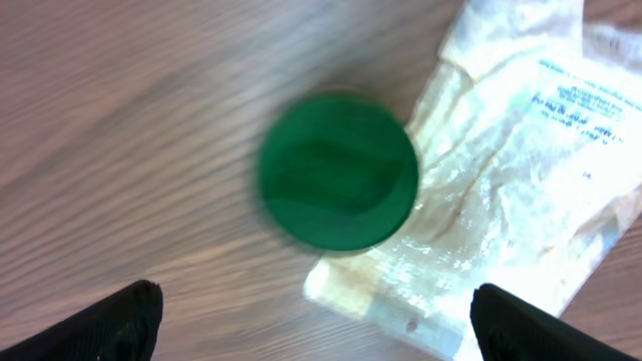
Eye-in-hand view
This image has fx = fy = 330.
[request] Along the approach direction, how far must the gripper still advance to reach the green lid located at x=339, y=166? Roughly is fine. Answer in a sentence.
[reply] To be level with the green lid located at x=339, y=166, the gripper must still advance 0.04 metres.
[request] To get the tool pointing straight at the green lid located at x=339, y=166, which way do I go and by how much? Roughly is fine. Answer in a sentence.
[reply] Before approaching the green lid located at x=339, y=166, the arm must first move 0.01 metres right and 0.02 metres up.
